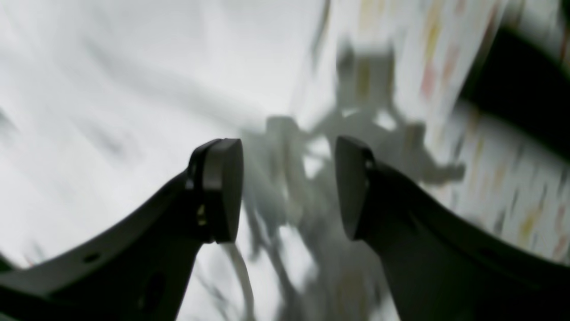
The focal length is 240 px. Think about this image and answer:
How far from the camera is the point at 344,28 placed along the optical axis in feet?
0.599

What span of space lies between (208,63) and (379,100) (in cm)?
13.9

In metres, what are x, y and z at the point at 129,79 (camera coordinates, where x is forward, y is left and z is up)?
(0.201, 0.130, 0.067)

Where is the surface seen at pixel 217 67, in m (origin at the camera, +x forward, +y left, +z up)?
(0.196, 0.055, 0.074)

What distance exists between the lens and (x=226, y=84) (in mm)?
197

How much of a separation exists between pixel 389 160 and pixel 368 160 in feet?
0.403

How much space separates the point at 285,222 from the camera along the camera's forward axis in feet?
0.691

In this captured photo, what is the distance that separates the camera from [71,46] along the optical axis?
0.198 m

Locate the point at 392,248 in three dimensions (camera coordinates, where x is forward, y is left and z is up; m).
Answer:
(0.076, -0.033, -0.027)

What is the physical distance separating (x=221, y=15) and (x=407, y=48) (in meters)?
0.144

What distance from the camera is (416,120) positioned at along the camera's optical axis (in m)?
0.191

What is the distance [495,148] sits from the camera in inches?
7.43

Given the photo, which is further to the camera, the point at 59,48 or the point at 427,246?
the point at 59,48

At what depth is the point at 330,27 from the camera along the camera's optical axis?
0.183 meters

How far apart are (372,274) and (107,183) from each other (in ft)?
0.806

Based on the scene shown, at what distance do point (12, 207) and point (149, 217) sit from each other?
259mm

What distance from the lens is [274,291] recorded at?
21.9 centimetres

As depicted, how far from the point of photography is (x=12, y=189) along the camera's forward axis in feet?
0.704

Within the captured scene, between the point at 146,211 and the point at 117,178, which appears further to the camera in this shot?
the point at 117,178

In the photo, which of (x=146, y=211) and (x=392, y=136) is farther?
(x=392, y=136)

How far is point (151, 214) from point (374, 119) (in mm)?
172
